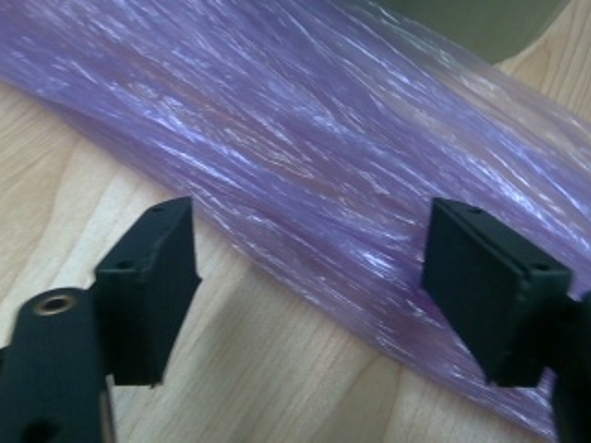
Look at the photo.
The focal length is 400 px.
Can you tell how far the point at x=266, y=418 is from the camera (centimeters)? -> 10.4 cm.
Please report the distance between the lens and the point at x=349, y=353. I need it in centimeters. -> 11.3 cm.
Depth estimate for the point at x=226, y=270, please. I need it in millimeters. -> 122 mm.
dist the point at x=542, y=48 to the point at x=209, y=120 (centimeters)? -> 14.8 cm.
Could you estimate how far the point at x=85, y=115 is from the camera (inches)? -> 5.7 in.
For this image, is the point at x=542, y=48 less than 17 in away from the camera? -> Yes.
